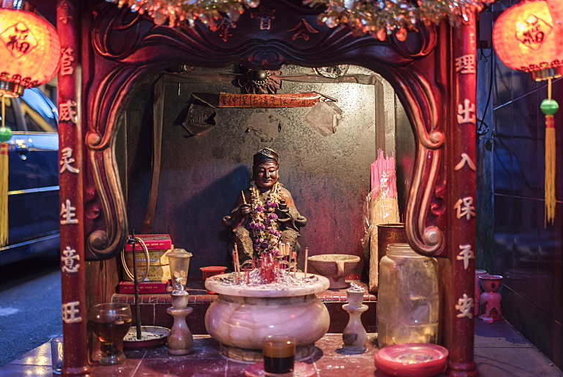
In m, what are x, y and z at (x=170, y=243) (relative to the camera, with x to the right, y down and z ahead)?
(-0.91, 0.45, 4.87)

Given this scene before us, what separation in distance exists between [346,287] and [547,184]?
2.07 m

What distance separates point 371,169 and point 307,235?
822mm

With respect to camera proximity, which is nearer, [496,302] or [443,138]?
[443,138]

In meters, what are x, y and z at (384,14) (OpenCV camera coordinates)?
(0.56, -0.94, 3.23)

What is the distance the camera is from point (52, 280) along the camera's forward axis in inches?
313

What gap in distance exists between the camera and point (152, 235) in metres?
4.94

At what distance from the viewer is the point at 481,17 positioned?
4.28 meters

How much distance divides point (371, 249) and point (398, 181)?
76 centimetres

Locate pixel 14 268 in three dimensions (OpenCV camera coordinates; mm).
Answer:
(-3840, 1151, 8514)

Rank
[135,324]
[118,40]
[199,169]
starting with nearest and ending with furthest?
[118,40]
[135,324]
[199,169]

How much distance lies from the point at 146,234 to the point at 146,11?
7.51ft

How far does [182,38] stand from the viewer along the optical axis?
11.4 feet

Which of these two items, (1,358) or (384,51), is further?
(1,358)

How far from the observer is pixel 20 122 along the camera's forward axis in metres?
7.01

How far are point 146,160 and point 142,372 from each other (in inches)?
87.7

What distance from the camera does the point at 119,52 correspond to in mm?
3471

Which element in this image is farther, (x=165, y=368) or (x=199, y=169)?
(x=199, y=169)

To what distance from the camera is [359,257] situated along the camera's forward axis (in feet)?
17.2

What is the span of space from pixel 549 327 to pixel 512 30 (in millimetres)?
2089

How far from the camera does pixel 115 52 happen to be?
347 cm

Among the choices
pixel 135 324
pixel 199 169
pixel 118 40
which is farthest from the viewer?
pixel 199 169

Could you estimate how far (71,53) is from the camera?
3.36 m
